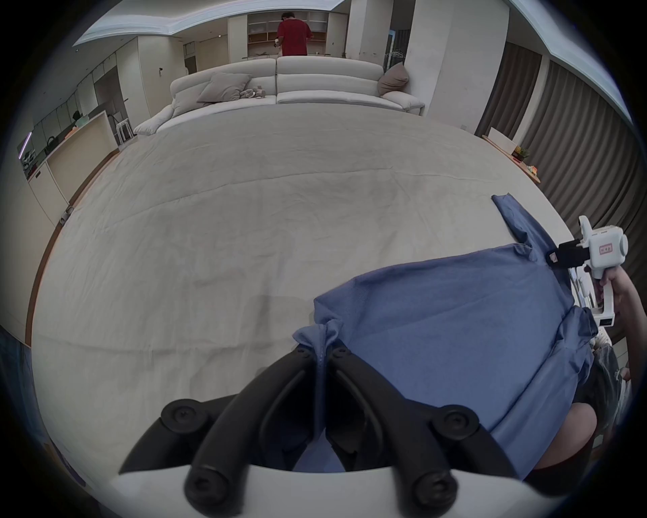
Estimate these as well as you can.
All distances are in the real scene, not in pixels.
The straight-line distance between point (221, 209) and point (467, 194) is 41.4 cm.
The straight-line distance between point (206, 126) and point (275, 152) is 37.2 cm.
The straight-line distance between point (341, 312) and point (219, 288) is 11.1 cm.
Between point (221, 209) and point (341, 312), the more distant from the lens is point (221, 209).
From where the picture was taken, point (467, 194) is about 28.5 cm away.
Point (206, 126) is farther from the camera than point (275, 152) by 12.3 cm.
